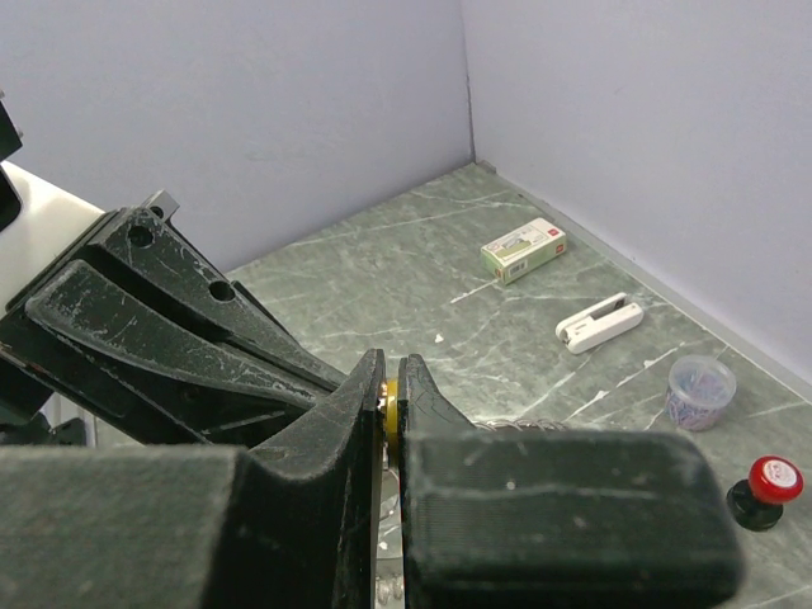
Q: Quick one: is the white clip under 2 cm wide?
A: No.
Q: Quick one: is the small box under 4 cm wide?
A: No.
Q: Please tell me how long the white clip is. Roughly is fine. Reply in plain English.
A: Around 10 cm long.
Q: Tell me the distance from the viewpoint to the white clip. Roughly is fine. Reply in plain English.
A: I'd estimate 60 cm.
